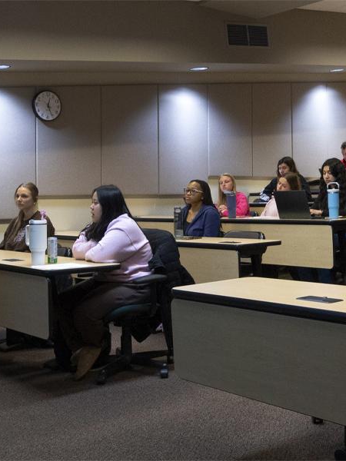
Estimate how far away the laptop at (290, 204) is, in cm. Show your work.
Opposite edges: (276, 205), (309, 205)
Physical size: about 31.2 cm
Size in pixels = 309 - 276 = 33 px
Focal length: about 660 px
Distance from the camera = focal length * physical size / size in pixels = 660 * 31.2 / 33 = 624.0 cm
